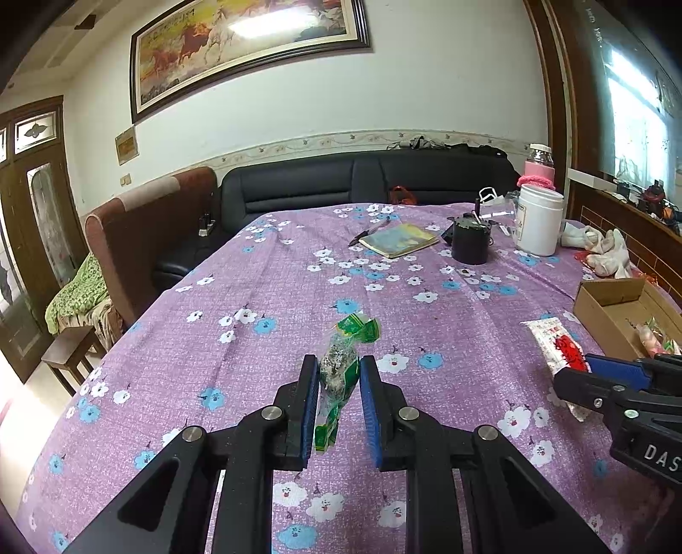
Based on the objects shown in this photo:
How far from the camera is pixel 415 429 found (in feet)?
0.228

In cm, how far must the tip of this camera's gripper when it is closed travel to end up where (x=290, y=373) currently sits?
8.8

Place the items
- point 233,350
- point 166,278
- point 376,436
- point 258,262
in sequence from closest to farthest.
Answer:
1. point 376,436
2. point 233,350
3. point 258,262
4. point 166,278

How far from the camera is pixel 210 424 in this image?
0.163m

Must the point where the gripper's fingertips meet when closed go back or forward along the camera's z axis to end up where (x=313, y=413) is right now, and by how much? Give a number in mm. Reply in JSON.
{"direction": "back", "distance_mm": 44}

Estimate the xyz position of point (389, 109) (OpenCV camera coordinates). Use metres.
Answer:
(0.312, -1.097, 1.257)

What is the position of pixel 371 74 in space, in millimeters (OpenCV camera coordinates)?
(207, -1304, 1139)

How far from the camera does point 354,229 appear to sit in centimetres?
47.0

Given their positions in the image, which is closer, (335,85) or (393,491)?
(393,491)

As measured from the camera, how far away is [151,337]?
0.246 meters

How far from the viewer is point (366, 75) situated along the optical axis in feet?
3.762

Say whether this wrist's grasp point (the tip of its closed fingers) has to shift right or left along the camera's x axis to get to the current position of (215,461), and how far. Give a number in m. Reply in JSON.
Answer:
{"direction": "left", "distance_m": 0.037}

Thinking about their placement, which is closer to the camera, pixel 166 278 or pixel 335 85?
pixel 166 278

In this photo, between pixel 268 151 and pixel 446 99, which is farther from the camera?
pixel 268 151

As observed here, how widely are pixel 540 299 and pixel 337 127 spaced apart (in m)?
1.526

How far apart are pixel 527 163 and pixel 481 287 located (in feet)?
1.108

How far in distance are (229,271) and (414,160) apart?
1248 millimetres

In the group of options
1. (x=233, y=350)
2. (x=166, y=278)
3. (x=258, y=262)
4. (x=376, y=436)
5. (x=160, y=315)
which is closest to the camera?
(x=376, y=436)

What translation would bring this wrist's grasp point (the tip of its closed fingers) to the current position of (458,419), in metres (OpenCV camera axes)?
(0.084, 0.052, 0.022)

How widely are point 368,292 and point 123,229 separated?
117.6 centimetres

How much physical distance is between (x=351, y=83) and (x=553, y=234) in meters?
1.472

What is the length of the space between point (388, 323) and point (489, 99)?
1.757m

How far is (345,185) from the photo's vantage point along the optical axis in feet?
4.279

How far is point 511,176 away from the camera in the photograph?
3.765 ft

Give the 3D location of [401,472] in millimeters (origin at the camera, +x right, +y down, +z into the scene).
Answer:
(39, 108, 128)

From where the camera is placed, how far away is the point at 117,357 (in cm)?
21.3

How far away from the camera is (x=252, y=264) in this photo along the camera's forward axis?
38.3 centimetres
